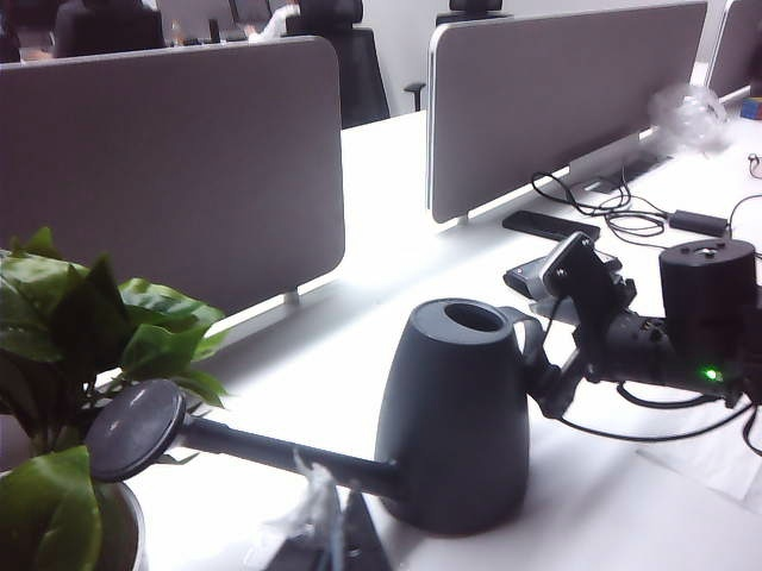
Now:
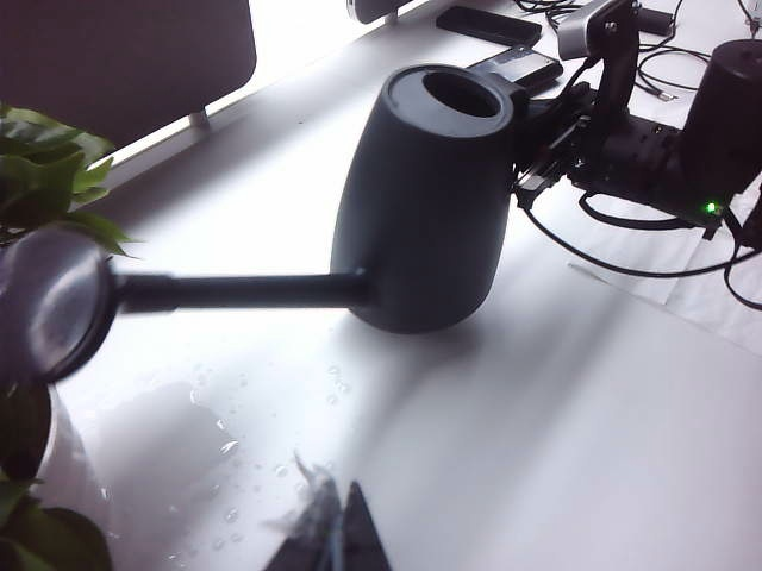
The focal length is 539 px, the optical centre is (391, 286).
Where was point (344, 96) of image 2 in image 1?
[418, 282]
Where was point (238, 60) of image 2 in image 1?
[328, 251]
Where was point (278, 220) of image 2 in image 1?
[349, 389]
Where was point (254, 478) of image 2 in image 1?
out of view
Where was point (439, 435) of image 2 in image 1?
out of view
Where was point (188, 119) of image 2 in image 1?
[283, 297]
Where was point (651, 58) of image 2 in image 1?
hidden
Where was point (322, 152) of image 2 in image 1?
[394, 330]
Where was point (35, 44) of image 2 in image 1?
[173, 236]
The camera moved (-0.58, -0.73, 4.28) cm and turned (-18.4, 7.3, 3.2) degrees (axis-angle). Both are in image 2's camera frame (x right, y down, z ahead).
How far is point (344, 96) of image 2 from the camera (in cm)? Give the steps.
Same point in image 1: (418, 282)
Lens distortion: small
With the camera's turn undone = (418, 282) rotated by (18.4, -7.3, -3.2) degrees = (343, 102)
Disparity in y = 102 - 96 = 6 px, too small to triangulate
Estimated depth: about 74.0 cm
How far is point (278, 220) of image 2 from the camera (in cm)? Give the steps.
Same point in image 1: (349, 389)
Lens distortion: small
With the camera's turn undone = (349, 389) rotated by (18.4, -7.3, -3.2) degrees = (280, 219)
Disparity in x = 280 - 278 = 2 px, too small to triangulate
Estimated depth: about 56.9 cm
